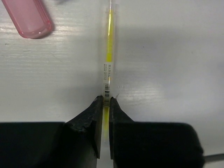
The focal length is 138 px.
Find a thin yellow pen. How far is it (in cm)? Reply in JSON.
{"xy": [109, 52], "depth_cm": 14.1}
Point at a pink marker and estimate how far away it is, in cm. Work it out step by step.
Location: (28, 18)
Edge pixels: (13, 23), (45, 6)
Span in pixels = √((45 − 13)² + (23 − 6)²) = 36 px
Physical span ≈ 2.9 cm
Depth = focal length × physical span ÷ span in pixels = 138 × 2.9 ÷ 36 = 11.1 cm
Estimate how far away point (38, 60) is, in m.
0.131
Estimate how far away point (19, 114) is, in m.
0.143
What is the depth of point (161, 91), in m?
0.166
